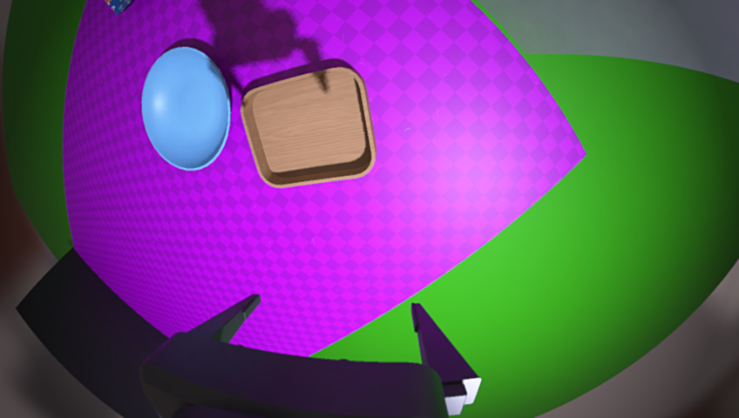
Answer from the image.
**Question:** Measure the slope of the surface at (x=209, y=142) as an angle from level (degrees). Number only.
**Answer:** 33

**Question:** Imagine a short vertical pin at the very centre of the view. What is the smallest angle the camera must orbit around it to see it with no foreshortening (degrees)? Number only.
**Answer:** 60

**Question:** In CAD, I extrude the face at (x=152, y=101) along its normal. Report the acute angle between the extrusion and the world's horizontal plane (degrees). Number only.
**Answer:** 38

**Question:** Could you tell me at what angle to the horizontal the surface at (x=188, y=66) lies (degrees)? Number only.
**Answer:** 32

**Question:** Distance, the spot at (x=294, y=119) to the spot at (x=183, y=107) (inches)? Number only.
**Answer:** 7.3

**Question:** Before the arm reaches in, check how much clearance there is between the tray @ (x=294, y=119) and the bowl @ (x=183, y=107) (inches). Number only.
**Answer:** 0.5

